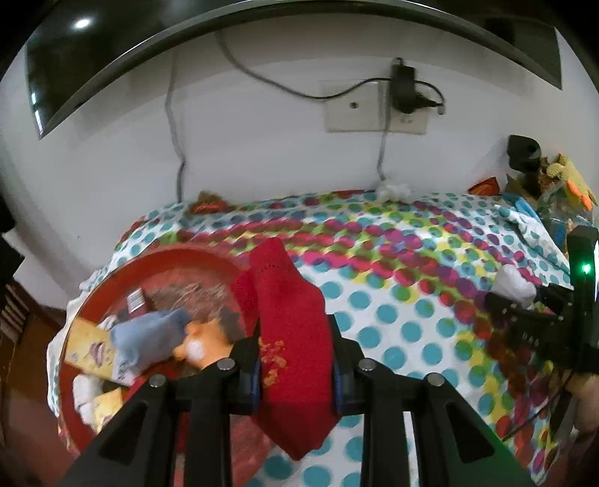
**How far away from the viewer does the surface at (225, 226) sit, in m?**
0.363 m

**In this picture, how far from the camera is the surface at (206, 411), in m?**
0.051 m

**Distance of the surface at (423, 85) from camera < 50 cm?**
yes

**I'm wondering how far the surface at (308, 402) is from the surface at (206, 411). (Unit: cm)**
3.4 cm

